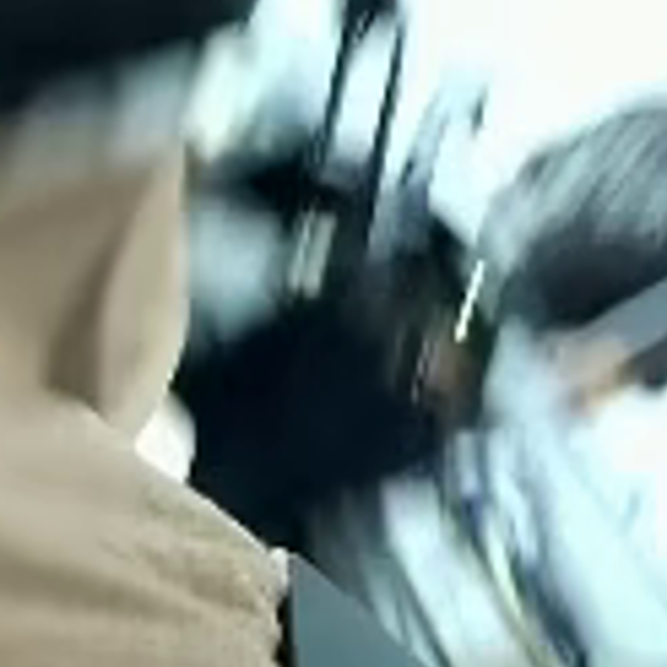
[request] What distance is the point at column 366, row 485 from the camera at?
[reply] 1.71 m
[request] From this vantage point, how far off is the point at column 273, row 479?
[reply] 1.73 m
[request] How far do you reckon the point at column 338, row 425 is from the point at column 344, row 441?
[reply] 0.02 m
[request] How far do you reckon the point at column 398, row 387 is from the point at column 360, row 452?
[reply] 0.10 m
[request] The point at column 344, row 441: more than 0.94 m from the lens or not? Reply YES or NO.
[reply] YES
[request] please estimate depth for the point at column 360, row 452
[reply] 1.71 m
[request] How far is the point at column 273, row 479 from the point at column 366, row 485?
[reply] 0.12 m
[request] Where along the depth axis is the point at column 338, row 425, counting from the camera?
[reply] 1.72 m
